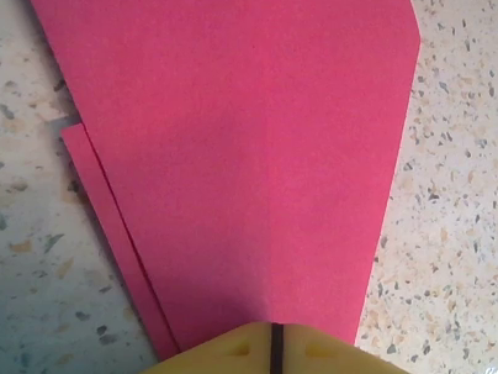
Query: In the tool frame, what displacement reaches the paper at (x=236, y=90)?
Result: left by 9 millimetres, up by 44 millimetres, forward by 27 millimetres
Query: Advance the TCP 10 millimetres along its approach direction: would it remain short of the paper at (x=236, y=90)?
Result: yes
